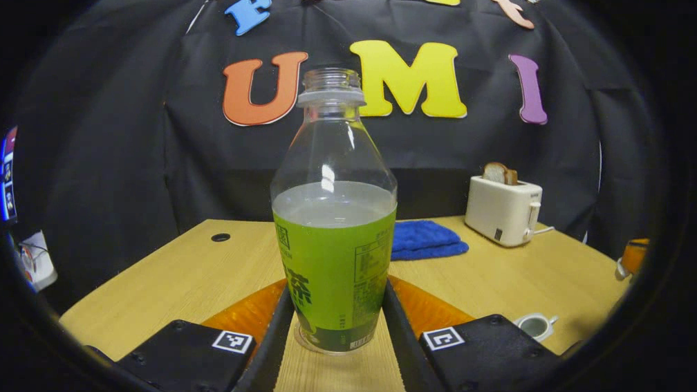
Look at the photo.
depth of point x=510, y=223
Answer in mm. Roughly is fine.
Maybe 395 millimeters.
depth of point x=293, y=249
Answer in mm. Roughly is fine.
Maybe 90 millimeters.
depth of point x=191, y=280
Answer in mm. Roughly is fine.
Maybe 297 millimeters.
